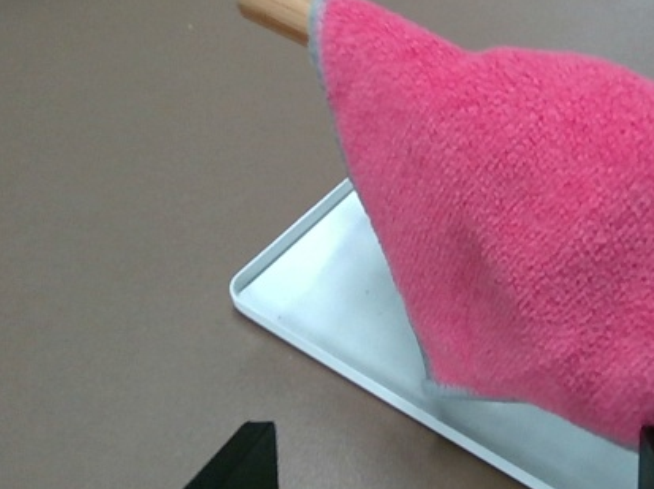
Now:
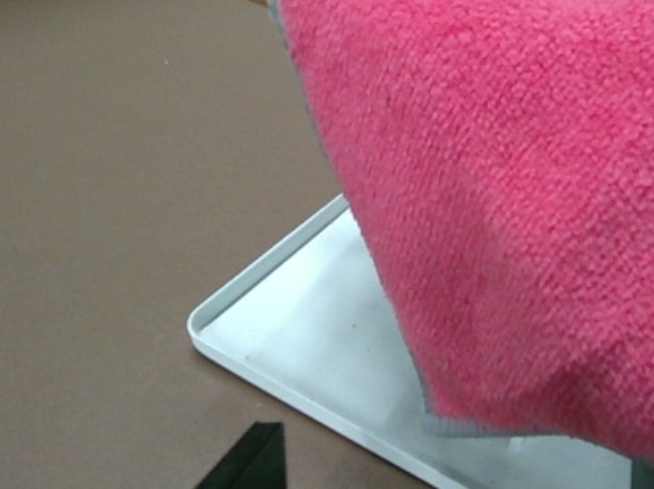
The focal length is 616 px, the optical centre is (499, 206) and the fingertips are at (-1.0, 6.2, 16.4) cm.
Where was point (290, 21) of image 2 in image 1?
[329, 71]
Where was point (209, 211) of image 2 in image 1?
[240, 181]
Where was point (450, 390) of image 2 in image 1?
[447, 365]
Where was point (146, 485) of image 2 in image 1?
[205, 418]
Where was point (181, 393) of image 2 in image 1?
[226, 344]
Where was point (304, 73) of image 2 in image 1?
[338, 114]
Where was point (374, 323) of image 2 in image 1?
[385, 290]
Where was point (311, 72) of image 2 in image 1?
[344, 114]
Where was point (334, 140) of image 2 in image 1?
[361, 170]
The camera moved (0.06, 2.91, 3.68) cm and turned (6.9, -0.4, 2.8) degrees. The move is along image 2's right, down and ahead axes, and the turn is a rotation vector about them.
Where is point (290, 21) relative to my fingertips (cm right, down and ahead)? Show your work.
In image 1: (329, 71)
Lens distortion: small
Corrected for the turn = (329, 71) rotated by (-6.9, 0.4, -2.8) degrees = (332, 155)
Parallax in y = 155 − 21 = 134 px
Pixels from centre = 155 − 206 = -51 px
Depth = (focal length × move down − pixels from centre × move ahead) ÷ parallax = (616 × 2.91 − (-51) × 3.68) ÷ 134 = (1792.56 − (-187.68)) ÷ 134 = 1980.24 ÷ 134 = 14.8 cm
Right of the camera = (x − centre x) × depth ÷ focal length = (290 − 499) × 14.8 ÷ 616 = -5.0 cm
Down from the camera = (y − centre y) × depth ÷ focal length = (21 − 206) × 14.8 ÷ 616 = -4.4 cm
Offset = (right, down, depth) − fingertips = (-5.0, -4.4, 14.8) − (-1.0, 6.2, 16.4) = (-4.0, -10.6, -1.6) cm
Would closing now pinch that exact spot? no
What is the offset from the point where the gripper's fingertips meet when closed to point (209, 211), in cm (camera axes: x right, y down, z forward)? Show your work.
In image 1: (240, 181)
Lens distortion: small
Corrected for the turn = (240, 181) rotated by (-6.9, 0.4, -2.8) degrees = (245, 268)
Parallax in y = 268 − 211 = 57 px
Pixels from centre = 268 − 206 = 62 px
Depth = (focal length × move down − pixels from centre × move ahead) ÷ parallax = (616 × 2.91 − 62 × 3.68) ÷ 57 = (1792.56 − 228.16) ÷ 57 = 1564.4 ÷ 57 = 27.4 cm
Right of the camera = (x − centre x) × depth ÷ focal length = (209 − 499) × 27.4 ÷ 616 = -12.9 cm
Down from the camera = (y − centre y) × depth ÷ focal length = (211 − 206) × 27.4 ÷ 616 = 0.2 cm
Offset = (right, down, depth) − fingertips = (-12.9, 0.2, 27.4) − (-1.0, 6.2, 16.4) = (-11.9, -6.0, 11.0) cm
Would closing now pinch that exact spot? no
